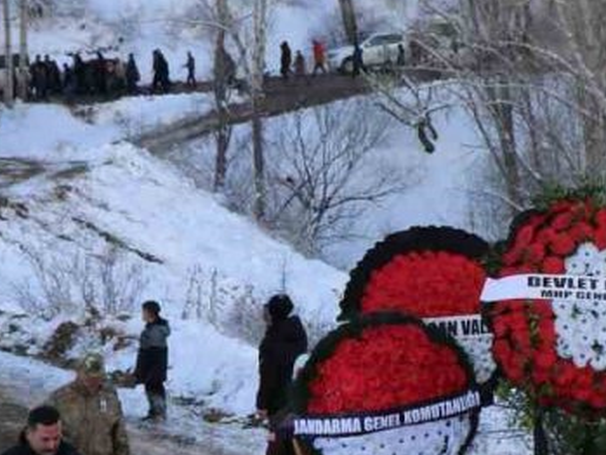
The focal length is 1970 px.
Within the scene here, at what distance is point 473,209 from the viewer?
151 ft

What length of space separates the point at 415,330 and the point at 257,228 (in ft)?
102

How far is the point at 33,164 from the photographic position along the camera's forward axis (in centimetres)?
4104

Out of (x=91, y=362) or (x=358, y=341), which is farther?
(x=91, y=362)

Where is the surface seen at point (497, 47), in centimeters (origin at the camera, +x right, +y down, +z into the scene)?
(316, -291, 3209)

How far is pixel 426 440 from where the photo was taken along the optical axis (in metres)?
8.95

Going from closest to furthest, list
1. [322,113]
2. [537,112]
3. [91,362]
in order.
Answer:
[91,362] < [537,112] < [322,113]

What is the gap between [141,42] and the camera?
60.9m

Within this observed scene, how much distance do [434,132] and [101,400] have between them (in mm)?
33049

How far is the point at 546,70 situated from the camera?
30.8 m

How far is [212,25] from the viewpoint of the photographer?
45.2 meters

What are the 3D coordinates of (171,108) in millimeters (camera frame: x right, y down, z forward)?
(-3336, -2999, 50256)

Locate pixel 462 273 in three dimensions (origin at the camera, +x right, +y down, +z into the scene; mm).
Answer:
(819, 236, 10063)

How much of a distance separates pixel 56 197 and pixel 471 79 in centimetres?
890

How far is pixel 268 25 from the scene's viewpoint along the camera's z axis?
59.9 m

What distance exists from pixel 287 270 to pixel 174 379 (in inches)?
579

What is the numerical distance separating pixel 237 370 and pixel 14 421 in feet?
7.90

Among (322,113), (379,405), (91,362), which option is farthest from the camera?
(322,113)

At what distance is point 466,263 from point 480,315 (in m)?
0.31

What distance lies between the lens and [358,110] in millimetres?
47909

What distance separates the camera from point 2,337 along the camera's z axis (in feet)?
75.7
